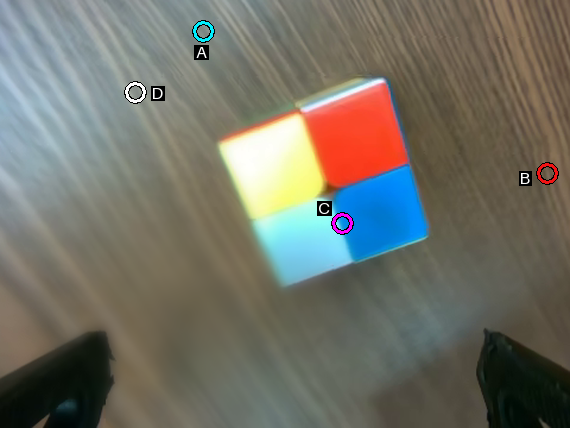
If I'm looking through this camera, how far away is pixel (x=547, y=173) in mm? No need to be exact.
I'd estimate 164 mm.
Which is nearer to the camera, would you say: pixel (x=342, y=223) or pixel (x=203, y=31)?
Pretty sure it's pixel (x=342, y=223).
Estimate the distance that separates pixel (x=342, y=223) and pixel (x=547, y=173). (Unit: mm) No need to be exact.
110 mm
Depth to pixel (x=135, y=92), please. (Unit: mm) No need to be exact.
153 mm or so.
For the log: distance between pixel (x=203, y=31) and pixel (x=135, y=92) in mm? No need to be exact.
Somewhere around 36 mm.
